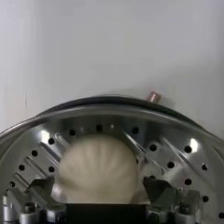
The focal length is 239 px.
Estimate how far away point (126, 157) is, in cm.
23.8
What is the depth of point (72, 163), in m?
0.24
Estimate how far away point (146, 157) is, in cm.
23.8
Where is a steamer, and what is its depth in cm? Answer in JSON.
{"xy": [200, 179], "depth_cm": 23.5}
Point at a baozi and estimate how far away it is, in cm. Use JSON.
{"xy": [96, 169], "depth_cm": 23.1}
